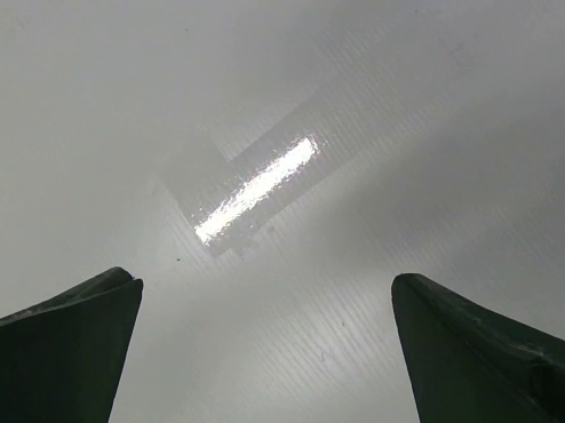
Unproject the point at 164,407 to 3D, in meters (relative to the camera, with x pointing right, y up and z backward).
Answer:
(-0.093, -0.153, -0.343)

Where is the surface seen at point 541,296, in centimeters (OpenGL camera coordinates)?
(16.0, -5.3, -27.8)

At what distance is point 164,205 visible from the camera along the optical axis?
0.325m

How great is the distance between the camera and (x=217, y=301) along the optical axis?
0.324 m

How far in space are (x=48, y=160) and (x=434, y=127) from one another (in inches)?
11.09

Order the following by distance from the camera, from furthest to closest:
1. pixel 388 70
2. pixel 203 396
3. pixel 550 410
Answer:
1. pixel 203 396
2. pixel 388 70
3. pixel 550 410

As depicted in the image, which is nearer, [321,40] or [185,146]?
[321,40]

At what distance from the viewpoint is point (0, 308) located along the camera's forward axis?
1.202 ft

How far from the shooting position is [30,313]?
9.6 cm

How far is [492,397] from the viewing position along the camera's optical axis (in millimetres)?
86

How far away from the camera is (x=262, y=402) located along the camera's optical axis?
0.325m

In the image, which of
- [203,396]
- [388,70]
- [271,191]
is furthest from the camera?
[203,396]

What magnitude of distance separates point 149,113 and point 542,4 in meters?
0.257

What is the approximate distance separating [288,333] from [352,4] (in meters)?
0.222

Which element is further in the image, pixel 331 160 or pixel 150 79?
pixel 150 79

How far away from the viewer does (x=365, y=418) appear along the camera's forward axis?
310mm

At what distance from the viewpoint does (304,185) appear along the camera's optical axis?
0.992ft

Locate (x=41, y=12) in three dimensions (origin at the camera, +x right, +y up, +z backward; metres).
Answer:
(-0.179, 0.149, -0.331)

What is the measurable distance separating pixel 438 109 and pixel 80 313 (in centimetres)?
24.4

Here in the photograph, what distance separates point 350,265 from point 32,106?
0.879 ft

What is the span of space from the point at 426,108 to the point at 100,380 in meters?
0.241

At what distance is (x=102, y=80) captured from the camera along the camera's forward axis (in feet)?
1.069
